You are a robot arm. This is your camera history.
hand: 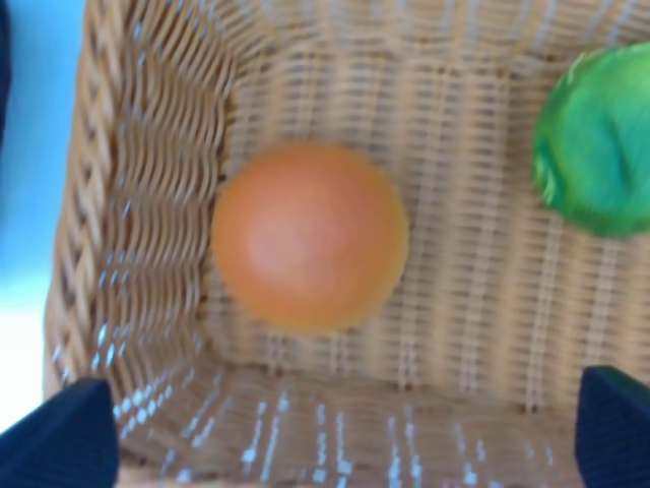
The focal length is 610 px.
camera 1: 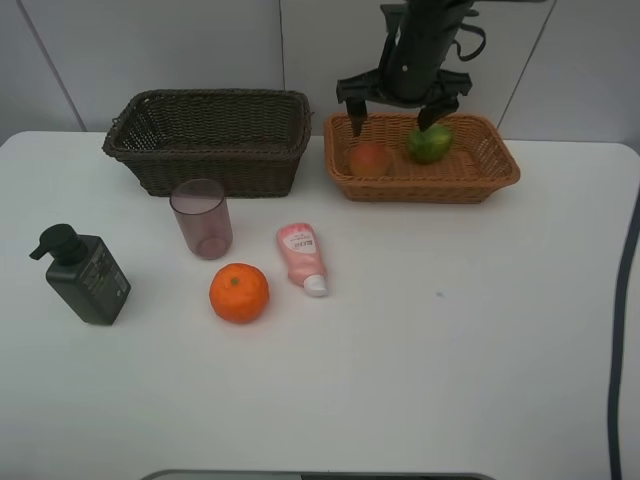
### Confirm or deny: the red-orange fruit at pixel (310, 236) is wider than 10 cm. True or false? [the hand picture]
false

